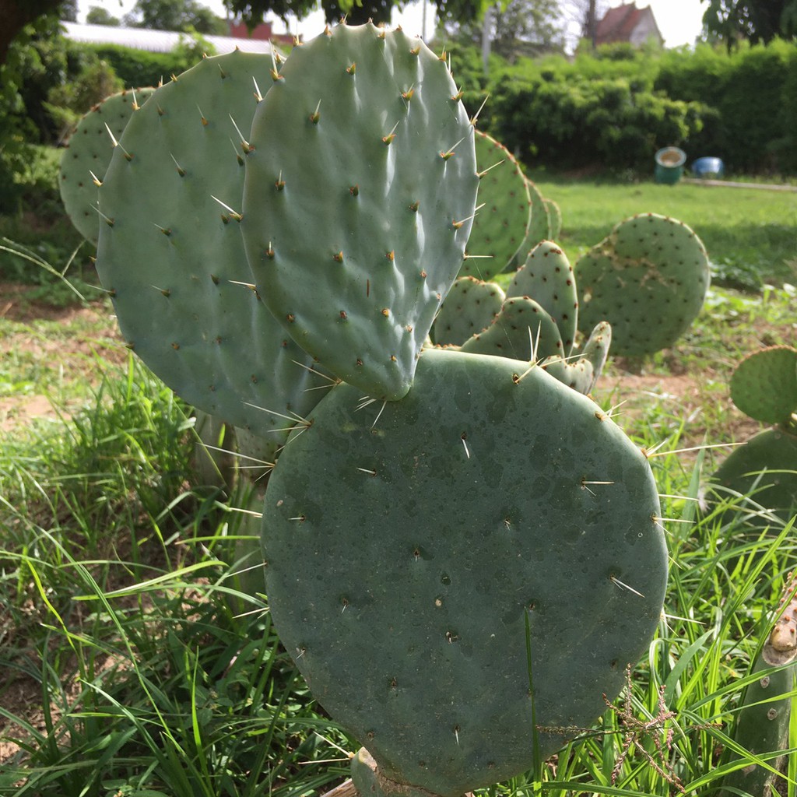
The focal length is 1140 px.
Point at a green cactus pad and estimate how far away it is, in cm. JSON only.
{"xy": [198, 252], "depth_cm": 83.7}
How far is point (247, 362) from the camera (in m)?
0.821
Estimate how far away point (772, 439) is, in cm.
118.7
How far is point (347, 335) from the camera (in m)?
0.660
